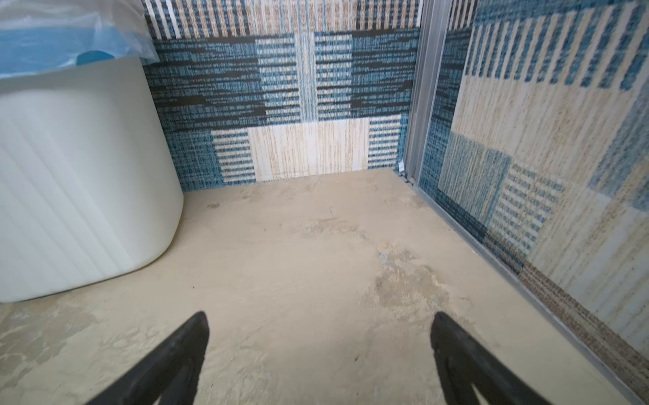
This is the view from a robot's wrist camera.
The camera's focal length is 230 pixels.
To center on the white ribbed bin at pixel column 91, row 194, the arm must translate left.
In camera coordinates, the white ribbed bin has a depth of 22.4 cm.
